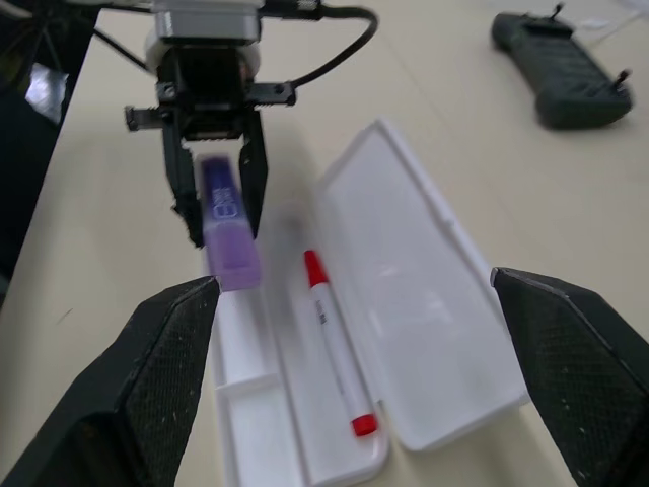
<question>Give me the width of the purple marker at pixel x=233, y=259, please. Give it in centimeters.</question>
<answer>2.3</answer>
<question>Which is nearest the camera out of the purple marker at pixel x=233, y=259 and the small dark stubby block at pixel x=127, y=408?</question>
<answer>small dark stubby block</answer>
